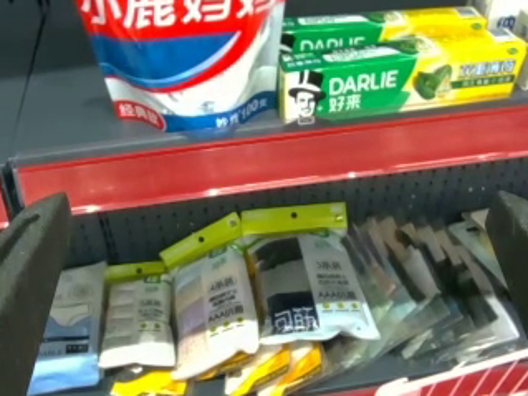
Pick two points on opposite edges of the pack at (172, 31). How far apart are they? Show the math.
Real size: about 13.1 cm
Endpoints: (88, 31), (280, 31)
Size in pixels = 280 - 88 = 192 px
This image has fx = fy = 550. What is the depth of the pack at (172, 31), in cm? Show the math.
Distance from the camera = focal length * real size / size in pixels = 550 * 13.1 / 192 = 37.5 cm
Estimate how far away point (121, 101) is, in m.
0.416
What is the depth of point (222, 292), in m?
0.749
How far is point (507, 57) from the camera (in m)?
0.414
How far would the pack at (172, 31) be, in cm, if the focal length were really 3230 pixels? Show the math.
Distance from the camera = focal length * real size / size in pixels = 3230 * 13.1 / 192 = 220.4 cm
